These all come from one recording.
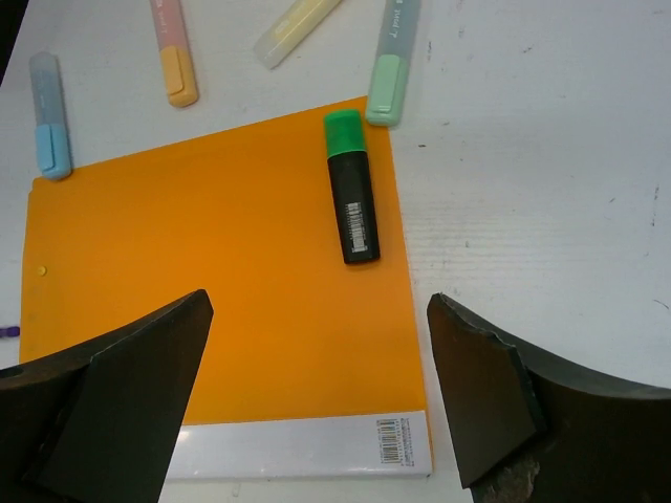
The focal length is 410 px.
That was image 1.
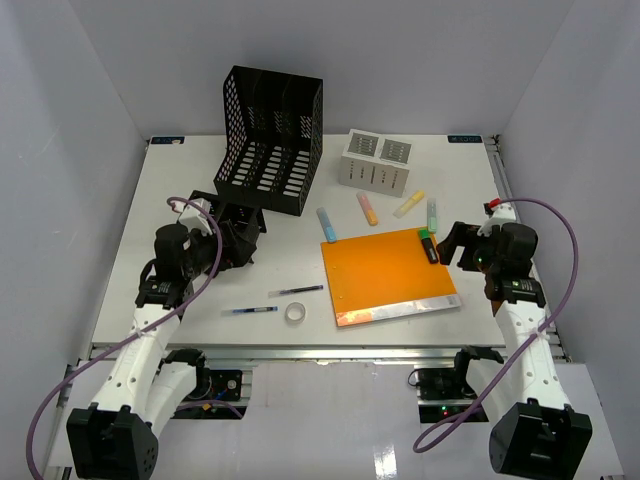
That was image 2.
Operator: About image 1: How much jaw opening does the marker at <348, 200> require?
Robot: 0.027 m
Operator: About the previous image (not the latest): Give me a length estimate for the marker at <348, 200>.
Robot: 0.107 m
